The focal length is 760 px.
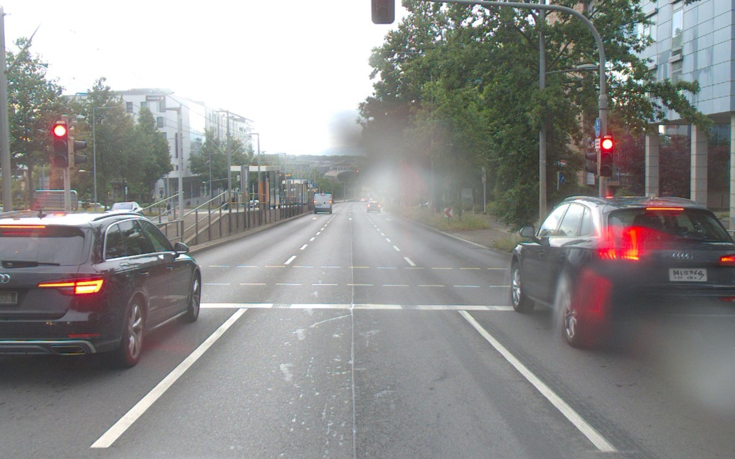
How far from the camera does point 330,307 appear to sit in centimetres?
1144

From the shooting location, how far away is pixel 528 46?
85.9 ft

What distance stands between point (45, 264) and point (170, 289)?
6.42 feet

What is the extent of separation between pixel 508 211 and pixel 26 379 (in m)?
20.3

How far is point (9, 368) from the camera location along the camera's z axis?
660 centimetres

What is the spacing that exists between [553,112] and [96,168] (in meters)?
64.6

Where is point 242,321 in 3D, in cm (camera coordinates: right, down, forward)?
(-162, 114, 984)

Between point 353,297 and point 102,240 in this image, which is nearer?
point 102,240

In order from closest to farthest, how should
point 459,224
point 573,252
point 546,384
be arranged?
1. point 546,384
2. point 573,252
3. point 459,224

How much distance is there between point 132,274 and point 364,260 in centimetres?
1400

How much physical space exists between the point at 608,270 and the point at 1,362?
605 centimetres

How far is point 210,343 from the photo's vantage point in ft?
27.5

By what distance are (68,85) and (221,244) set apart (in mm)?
40236

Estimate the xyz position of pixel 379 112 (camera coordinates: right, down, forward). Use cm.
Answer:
(87, -775, 5234)

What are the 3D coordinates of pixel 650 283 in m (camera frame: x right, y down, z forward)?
(2.89, 0.53, 7.78)

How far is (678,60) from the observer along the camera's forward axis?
44.5 meters

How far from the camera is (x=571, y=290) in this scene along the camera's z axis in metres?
8.78

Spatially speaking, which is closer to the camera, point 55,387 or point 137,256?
point 55,387

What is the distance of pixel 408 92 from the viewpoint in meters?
52.6

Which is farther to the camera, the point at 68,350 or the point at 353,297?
the point at 353,297

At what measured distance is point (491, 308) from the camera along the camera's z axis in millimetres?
11561

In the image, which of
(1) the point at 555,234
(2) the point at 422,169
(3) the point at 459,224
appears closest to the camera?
(1) the point at 555,234

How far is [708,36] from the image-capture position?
4055 centimetres
